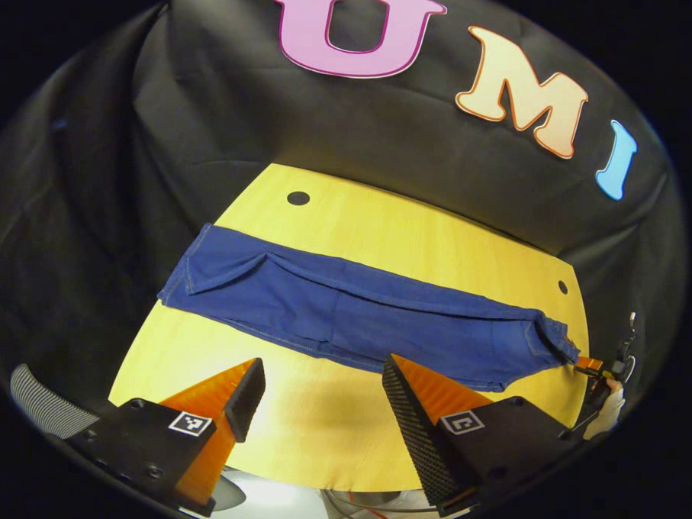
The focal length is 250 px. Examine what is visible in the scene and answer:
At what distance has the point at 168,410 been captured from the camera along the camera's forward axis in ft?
0.176

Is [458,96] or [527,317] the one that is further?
[527,317]

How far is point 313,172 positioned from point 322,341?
0.632 ft

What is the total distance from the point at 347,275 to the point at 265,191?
126mm

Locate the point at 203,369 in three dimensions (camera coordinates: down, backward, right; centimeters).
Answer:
(8.3, -12.5, -9.2)

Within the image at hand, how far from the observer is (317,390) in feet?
0.437

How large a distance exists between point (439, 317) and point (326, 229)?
12.2cm

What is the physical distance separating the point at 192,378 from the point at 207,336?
0.119 ft

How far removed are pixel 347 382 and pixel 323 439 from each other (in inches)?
1.90

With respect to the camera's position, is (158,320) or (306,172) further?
(306,172)

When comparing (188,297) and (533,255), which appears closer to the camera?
(188,297)

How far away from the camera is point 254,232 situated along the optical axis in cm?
19.1

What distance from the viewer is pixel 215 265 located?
16.5cm

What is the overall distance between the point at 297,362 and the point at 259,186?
18.7 cm

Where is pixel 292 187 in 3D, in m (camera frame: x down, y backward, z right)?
(-0.081, -0.228, -0.052)

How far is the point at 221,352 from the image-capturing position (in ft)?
0.441

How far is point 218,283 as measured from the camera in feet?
0.513

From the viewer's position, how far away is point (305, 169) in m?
0.246

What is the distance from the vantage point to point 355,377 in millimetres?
141

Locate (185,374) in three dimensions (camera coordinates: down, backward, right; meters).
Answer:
(0.088, -0.120, -0.105)

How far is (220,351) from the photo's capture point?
13.5 centimetres
